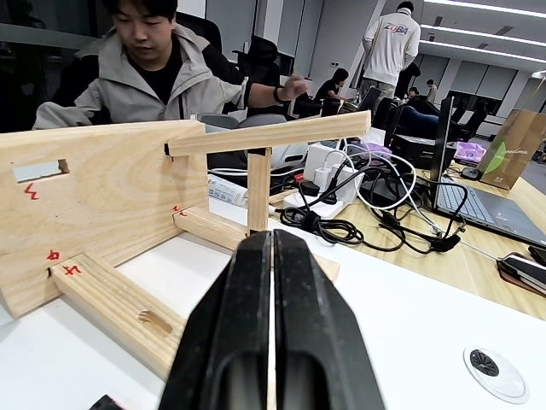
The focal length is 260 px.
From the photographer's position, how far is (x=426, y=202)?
26.63 inches

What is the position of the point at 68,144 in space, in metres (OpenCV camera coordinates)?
(-0.170, -0.063, 0.216)

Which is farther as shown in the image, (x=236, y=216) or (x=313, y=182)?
(x=313, y=182)

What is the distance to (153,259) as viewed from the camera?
1.008 feet

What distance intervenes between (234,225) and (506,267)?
1.494 feet

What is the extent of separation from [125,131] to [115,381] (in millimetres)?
219

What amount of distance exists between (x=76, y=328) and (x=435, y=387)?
31.6 cm

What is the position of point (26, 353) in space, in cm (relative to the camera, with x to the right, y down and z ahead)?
(-18.9, 10.2, 19.6)

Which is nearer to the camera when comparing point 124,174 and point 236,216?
point 124,174

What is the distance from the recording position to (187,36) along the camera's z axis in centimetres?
80.2

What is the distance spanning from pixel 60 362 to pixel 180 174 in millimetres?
219

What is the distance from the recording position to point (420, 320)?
293mm

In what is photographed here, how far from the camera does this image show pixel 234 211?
441 mm

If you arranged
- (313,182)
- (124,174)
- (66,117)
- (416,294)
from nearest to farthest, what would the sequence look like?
(124,174) < (416,294) < (313,182) < (66,117)

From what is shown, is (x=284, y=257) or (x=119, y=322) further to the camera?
(x=119, y=322)

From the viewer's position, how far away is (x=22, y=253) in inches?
8.19

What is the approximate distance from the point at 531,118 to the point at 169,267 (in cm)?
120.7

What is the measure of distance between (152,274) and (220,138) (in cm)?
16.6

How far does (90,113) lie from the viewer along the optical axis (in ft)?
2.575

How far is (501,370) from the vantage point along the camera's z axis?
253mm

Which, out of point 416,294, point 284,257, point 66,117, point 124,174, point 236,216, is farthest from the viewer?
point 66,117

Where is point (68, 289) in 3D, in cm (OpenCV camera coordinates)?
(-17.6, 6.0, 22.3)

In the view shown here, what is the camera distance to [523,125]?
0.878 m
